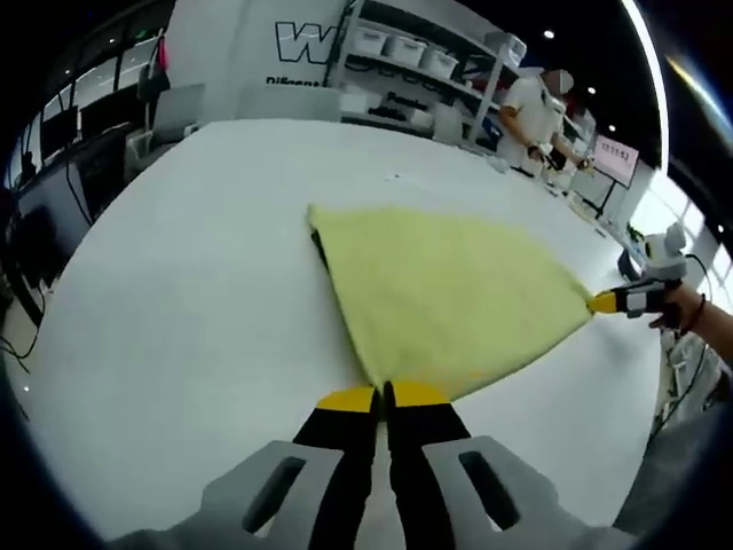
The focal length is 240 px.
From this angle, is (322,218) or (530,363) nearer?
(530,363)

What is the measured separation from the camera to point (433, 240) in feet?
0.814

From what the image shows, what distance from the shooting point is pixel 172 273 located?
0.151 meters

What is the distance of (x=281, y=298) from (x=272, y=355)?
0.150 feet

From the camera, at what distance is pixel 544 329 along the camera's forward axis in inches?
7.47

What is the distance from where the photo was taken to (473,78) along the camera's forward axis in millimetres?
1998

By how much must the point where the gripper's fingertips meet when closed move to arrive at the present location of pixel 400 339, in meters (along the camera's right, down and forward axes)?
(0.020, -0.010, 0.026)

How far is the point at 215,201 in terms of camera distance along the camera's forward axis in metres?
0.237

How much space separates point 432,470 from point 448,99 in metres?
3.285

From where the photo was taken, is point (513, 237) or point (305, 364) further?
point (513, 237)

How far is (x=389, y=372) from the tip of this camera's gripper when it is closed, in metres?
0.016

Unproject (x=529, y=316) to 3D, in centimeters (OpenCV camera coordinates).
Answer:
(15.2, 4.0, 19.7)

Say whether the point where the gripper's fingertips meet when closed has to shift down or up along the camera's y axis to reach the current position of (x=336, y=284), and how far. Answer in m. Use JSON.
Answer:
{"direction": "up", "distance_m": 0.044}

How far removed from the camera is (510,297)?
20.9 cm

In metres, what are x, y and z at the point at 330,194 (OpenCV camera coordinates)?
(-0.054, -0.105, 0.300)

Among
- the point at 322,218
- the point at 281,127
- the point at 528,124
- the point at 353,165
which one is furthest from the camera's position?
the point at 528,124

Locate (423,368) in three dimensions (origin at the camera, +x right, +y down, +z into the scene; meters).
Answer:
(0.031, 0.056, 0.138)

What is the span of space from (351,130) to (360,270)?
0.717 meters

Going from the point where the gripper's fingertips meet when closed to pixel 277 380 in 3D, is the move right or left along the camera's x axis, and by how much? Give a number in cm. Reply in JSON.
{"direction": "left", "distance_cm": 5.1}

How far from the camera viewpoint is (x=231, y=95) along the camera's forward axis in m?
1.509

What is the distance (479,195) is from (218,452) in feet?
1.852

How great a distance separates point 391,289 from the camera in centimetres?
18.0

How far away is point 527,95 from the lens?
0.943 metres

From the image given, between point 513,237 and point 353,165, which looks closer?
point 513,237

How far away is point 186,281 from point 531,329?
298 mm

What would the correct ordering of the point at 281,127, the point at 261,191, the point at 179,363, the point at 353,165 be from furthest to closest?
the point at 281,127 → the point at 353,165 → the point at 261,191 → the point at 179,363
